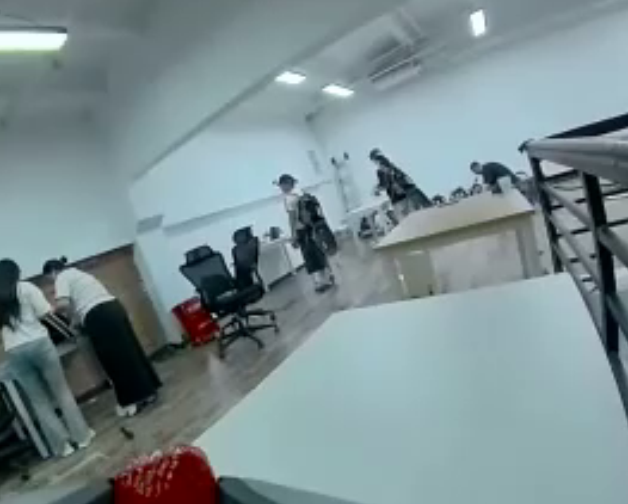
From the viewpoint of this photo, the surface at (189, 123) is 3.18 m away.
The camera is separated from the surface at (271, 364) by 2.90 m.
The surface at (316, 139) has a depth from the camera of 7.45 m.
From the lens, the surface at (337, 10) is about 2.45 m away.
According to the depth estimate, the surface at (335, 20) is 2.48 m from the camera.
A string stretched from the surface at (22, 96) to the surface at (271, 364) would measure 3.41 m.
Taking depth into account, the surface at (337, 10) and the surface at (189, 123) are 1.59 m apart.
